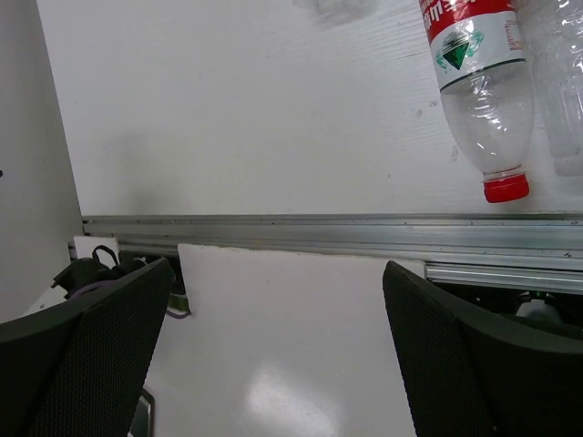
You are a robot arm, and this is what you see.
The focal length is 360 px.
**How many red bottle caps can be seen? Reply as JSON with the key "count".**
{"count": 1}

**What's the forward offset of the red-labelled bottle at x=475, y=100 from the fingertips along the tool axis? Reply in plain English.**
The along-axis distance from the fingertips to the red-labelled bottle at x=475, y=100 works out to 17.7 centimeters.

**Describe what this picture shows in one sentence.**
Two dark gripper fingers reach in from the bottom of the view towards a white surface with a metal rail along its edge, where clear plastic bottles lie at the upper right.

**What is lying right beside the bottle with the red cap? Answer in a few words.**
another clear plastic bottle

